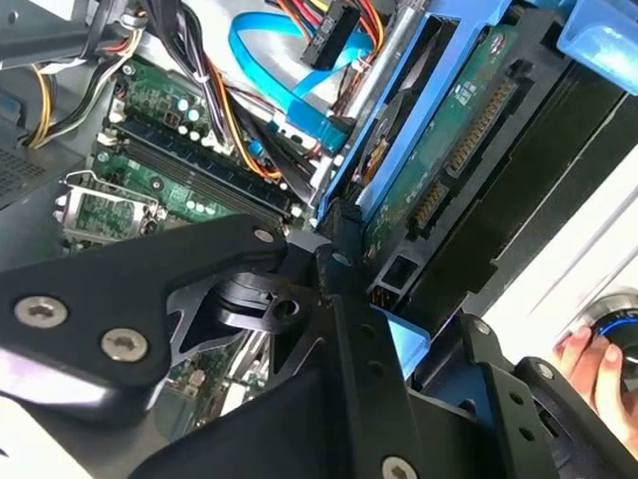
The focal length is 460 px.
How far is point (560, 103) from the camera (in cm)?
9.5
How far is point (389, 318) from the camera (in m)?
0.118
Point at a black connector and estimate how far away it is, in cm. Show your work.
Location: (340, 20)
Edge pixels: (318, 28), (344, 43)
Apparent size = √((344 - 318)² + (43 - 28)²) = 30 px
Physical size ≈ 1.1 cm
Depth = focal length · physical size / apparent size = 460 · 1.1 / 30 = 16.9 cm
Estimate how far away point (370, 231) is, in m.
0.138
